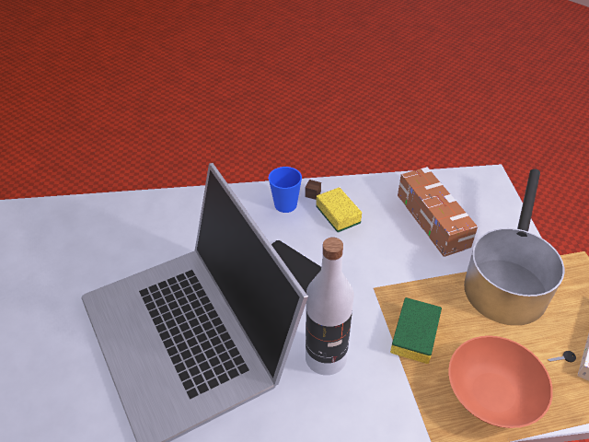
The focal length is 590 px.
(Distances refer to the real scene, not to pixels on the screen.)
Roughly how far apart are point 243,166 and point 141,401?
4.996 feet

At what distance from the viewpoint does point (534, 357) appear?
100.8cm

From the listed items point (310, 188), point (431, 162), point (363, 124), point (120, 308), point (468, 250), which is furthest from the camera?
point (363, 124)

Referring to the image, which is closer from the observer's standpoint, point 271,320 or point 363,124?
point 271,320

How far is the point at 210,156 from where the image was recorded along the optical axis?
2470mm

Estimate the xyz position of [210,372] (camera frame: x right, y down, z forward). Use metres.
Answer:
(-0.147, 0.264, 1.032)

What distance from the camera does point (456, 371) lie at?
1.014 meters

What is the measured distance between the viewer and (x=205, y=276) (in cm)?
118.5

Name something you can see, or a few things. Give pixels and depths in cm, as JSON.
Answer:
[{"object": "cup", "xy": [285, 195], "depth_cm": 128.1}, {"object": "laptop", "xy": [199, 323], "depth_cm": 110.4}, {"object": "bottle", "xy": [329, 313], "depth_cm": 90.9}]

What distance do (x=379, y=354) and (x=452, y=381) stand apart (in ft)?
0.471

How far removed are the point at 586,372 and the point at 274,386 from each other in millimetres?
547

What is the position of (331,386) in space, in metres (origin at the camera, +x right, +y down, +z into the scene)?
(0.065, 0.288, 1.025)

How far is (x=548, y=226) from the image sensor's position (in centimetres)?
217.1

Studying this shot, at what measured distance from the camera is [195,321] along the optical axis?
3.633 ft

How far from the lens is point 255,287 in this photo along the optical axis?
3.339 ft

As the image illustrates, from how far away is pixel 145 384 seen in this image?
1.019 metres

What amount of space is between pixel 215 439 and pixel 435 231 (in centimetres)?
60.6

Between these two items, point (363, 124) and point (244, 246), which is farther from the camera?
point (363, 124)
